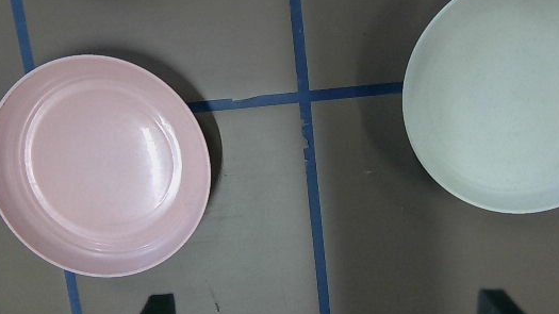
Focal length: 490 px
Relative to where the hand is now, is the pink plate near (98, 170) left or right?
left

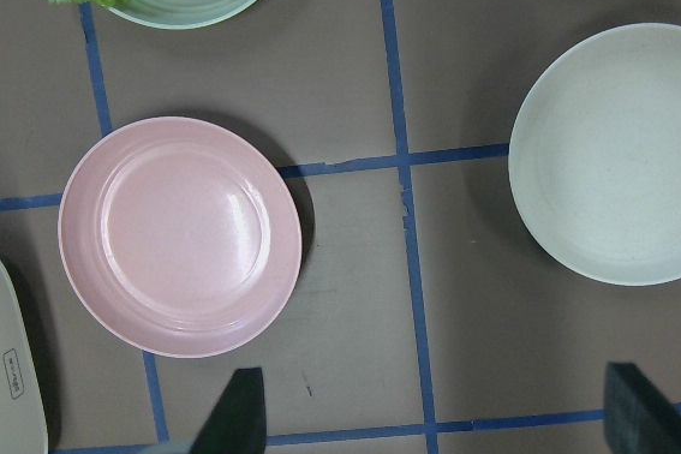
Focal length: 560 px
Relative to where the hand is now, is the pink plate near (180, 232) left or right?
left

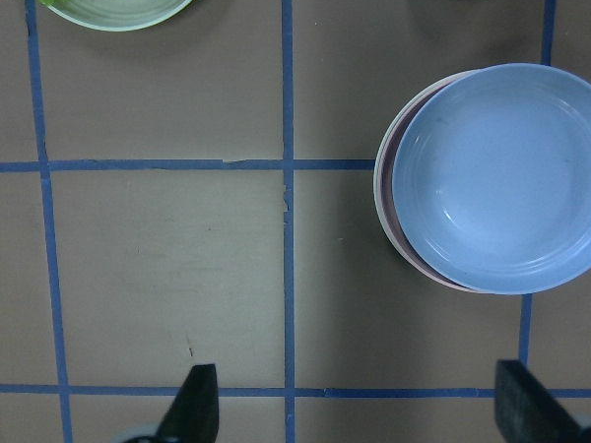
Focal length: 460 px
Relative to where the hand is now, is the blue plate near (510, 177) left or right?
right

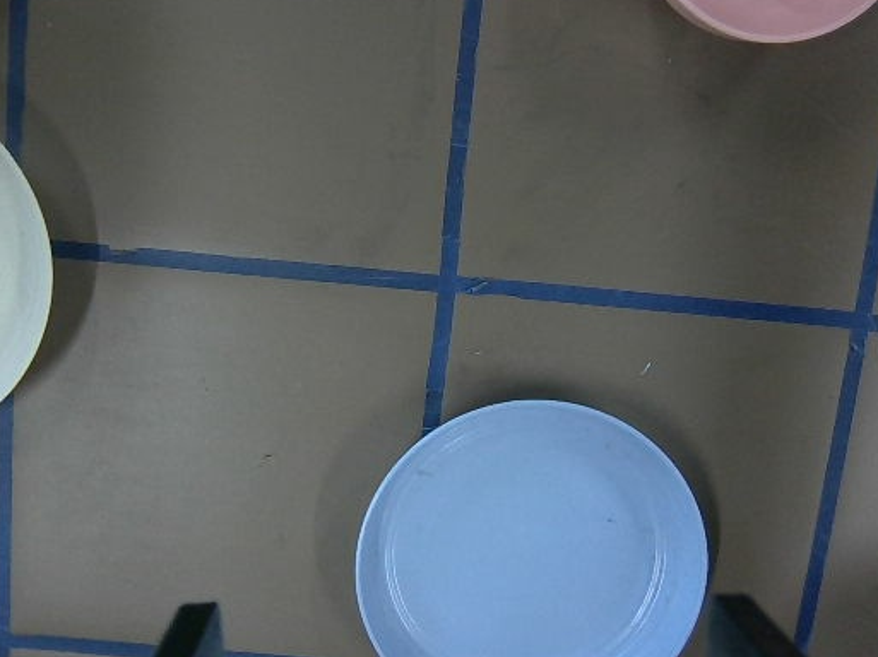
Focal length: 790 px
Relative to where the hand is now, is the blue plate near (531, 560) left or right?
right

